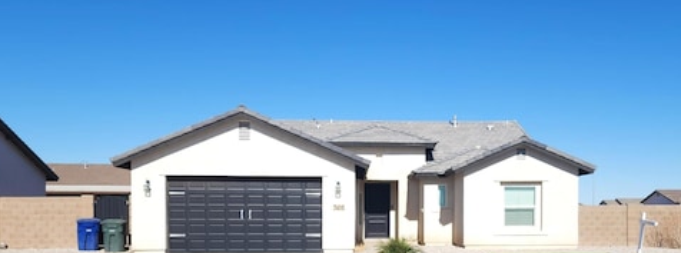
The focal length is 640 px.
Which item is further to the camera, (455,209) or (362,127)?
(362,127)

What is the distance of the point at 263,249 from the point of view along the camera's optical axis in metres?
18.6

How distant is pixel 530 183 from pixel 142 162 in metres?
11.9

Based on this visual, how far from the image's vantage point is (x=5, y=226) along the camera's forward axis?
21.0 metres

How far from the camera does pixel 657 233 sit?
21769 millimetres

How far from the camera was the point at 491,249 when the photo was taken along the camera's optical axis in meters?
20.1

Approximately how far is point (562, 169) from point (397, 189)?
19.2 feet

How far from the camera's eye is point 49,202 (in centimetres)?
2090

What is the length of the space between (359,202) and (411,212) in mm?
1868

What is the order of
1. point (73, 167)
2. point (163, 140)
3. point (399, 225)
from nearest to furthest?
point (163, 140), point (399, 225), point (73, 167)

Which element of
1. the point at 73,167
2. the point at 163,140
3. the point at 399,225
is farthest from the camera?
the point at 73,167

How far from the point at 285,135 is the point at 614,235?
38.4 ft

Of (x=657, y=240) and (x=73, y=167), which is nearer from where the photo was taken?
(x=657, y=240)

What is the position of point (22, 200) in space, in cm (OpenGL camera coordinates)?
(-999, -236, -2102)

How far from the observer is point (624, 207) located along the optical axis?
21.6 meters

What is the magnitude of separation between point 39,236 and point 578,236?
17.4 m

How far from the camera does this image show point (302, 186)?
1893 centimetres

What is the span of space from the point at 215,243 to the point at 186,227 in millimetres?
928

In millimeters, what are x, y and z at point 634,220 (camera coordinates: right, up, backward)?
(10156, -3259, -21509)

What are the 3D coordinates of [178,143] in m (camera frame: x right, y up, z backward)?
(-4.65, -0.50, -18.93)

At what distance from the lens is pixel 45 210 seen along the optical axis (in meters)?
20.9

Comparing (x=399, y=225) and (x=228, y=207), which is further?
(x=399, y=225)

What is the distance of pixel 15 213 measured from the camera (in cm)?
2094
